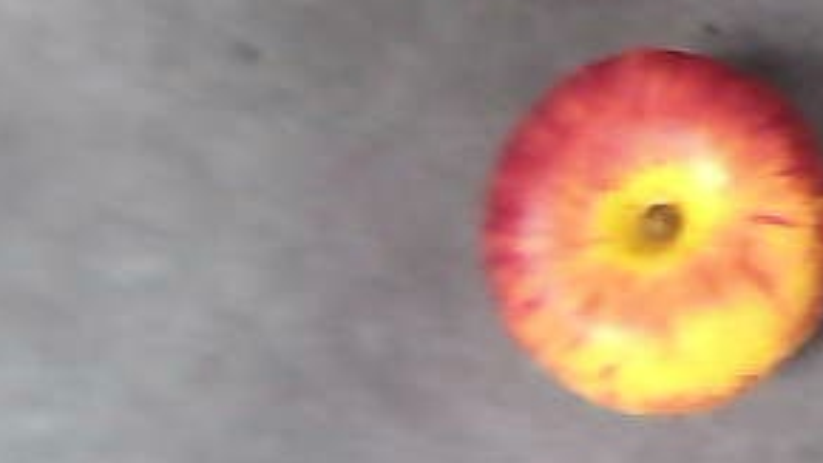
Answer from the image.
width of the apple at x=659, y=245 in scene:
2.7 inches
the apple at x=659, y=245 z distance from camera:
9.5 inches
